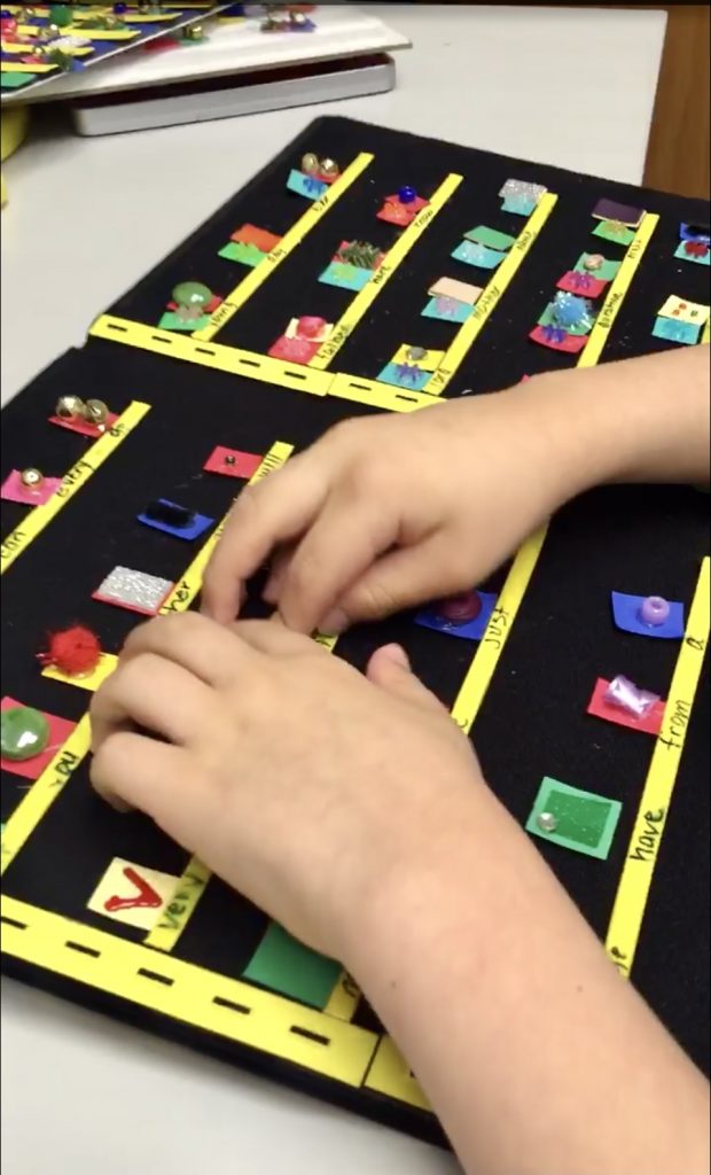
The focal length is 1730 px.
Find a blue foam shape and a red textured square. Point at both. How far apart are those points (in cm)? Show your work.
Blue foam shape: at (460, 629), depth ≈ 51.6 cm
Red textured square: at (623, 715), depth ≈ 49.3 cm
Gap across the image ≈ 5.1 cm
Depth gap = 51.6 − 49.3 = 2.3 cm
Straight-line distance = √(gap across the image² + depth gap²) = √(5.1² + 2.3²) = 5.6 cm
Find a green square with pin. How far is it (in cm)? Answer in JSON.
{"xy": [573, 818], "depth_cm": 47.0}
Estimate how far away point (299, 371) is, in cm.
60.7
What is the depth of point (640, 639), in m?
0.513
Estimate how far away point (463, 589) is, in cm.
52.0
